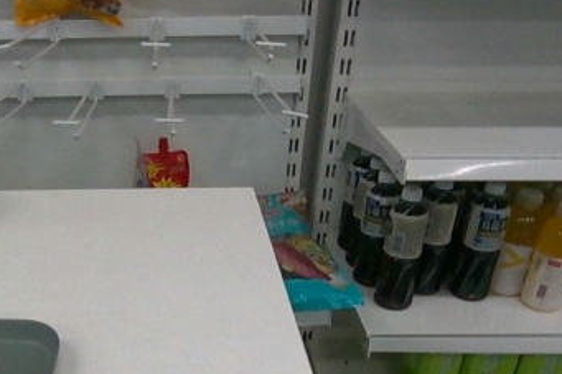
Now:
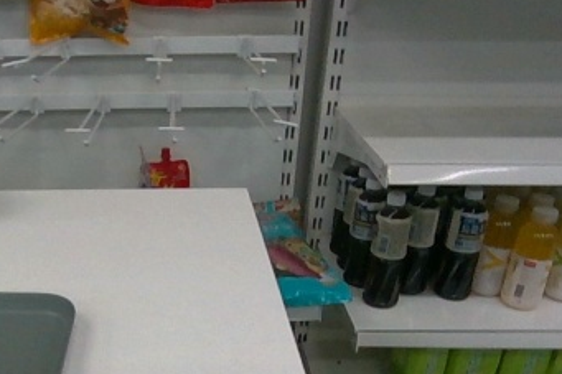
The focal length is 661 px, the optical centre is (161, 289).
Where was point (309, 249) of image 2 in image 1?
[316, 247]
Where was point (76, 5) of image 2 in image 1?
out of view
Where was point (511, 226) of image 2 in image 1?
[535, 222]
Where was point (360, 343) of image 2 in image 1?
[372, 349]
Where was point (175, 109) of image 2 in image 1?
[173, 96]
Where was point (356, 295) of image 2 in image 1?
[368, 296]
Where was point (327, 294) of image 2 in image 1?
[337, 297]
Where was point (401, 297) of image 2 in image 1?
[415, 297]
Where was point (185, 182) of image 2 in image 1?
[184, 174]
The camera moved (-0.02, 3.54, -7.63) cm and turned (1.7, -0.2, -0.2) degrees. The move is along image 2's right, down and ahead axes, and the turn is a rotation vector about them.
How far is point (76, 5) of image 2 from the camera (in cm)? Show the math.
Match in image 1: out of view, so can't triangulate
Depth ~ 110.3 cm
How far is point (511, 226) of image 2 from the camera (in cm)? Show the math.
Match in image 1: (535, 222)
Lens distortion: small
With the camera's turn undone = (535, 222) rotated by (-1.7, 0.2, 0.2) degrees = (537, 243)
Disparity in x = 537 - 511 = 26 px
Pixels from centre = 537 - 161 = 376 px
Depth = (focal length * move right - pixels from centre * move ahead) / disparity = (661 * (-0.02) - 376 * (-7.63)) / 26 = (-13.22 - (-2868.88)) / 26 = 2855.66 / 26 = 109.8 cm
